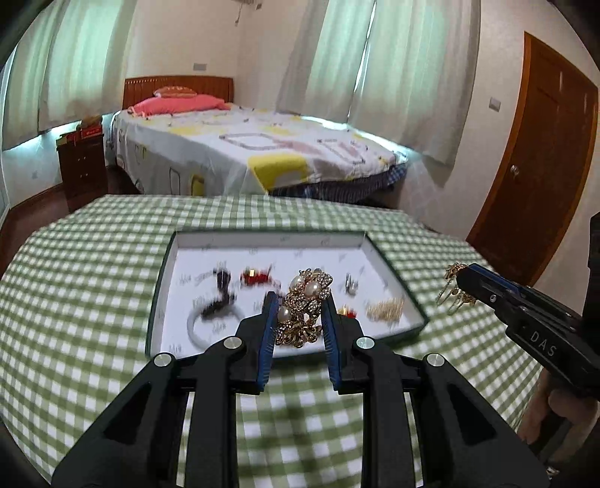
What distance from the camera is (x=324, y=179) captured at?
31.68 inches

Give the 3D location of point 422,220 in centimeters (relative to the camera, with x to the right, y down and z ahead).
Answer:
(97.1, -17.6, 166.7)

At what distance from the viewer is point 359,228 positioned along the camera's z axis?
0.483 meters

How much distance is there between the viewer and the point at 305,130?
1.248 m

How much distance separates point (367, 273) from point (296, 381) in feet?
0.722

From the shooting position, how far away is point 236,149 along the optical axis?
60.7 cm

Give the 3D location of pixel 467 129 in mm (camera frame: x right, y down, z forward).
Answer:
(1194, -805, 1184)

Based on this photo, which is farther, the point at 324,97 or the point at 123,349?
the point at 324,97

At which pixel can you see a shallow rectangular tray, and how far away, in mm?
(156, 300), 214 mm

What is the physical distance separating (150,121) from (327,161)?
3.804ft

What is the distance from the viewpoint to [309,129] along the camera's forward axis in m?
1.336

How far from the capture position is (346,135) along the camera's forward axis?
4.750 ft

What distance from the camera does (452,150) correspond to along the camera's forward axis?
4.218 feet

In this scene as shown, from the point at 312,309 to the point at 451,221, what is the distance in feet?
5.979

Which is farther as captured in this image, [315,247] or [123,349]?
[315,247]

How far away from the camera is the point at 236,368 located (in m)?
0.067

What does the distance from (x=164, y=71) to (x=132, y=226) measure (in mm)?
2393

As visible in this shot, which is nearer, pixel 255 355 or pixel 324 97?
pixel 255 355

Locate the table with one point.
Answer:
[75,285]
